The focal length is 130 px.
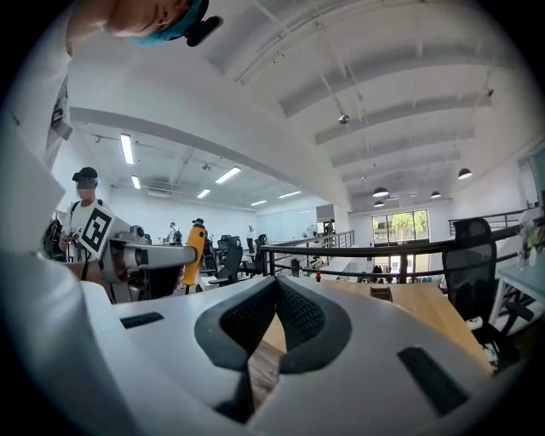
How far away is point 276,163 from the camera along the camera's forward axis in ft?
6.915

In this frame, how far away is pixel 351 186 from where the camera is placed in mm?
6300

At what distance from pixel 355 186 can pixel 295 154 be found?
534.0 centimetres

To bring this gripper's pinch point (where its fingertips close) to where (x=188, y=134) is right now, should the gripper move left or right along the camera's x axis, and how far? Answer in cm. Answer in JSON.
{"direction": "left", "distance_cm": 94.4}

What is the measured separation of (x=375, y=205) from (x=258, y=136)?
6.686 m

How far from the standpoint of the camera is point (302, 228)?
6.159 m

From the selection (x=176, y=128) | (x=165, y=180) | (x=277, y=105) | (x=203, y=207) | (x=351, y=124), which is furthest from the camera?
(x=203, y=207)

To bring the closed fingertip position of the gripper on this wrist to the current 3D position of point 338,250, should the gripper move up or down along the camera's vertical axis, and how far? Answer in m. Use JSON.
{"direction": "down", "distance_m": 0.296}

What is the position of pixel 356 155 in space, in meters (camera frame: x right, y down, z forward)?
(3.020, -2.176, 4.088)

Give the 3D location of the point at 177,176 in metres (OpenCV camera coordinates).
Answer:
(-4.161, -1.570, 4.566)

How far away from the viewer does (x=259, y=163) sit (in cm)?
185.1

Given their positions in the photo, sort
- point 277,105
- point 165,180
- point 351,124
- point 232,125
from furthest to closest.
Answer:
point 165,180
point 351,124
point 277,105
point 232,125

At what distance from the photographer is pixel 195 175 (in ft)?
15.954

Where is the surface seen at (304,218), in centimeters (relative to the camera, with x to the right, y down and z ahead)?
(142.6, 23.7, 621.2)

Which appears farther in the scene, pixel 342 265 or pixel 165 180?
pixel 165 180

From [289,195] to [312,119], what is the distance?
155.95 inches

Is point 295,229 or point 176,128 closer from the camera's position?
point 176,128

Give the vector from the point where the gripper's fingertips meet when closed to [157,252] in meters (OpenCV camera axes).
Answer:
(-0.151, -0.001, 0.026)

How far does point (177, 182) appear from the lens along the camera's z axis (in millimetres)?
5084

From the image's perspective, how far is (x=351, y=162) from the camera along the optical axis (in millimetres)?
4242

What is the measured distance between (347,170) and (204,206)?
289.03 inches

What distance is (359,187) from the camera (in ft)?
20.524

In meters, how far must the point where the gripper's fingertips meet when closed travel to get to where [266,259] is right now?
1.771

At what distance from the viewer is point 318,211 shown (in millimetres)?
6024

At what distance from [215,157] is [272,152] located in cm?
275.2

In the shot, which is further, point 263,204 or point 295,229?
point 263,204

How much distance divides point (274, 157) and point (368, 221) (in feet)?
23.998
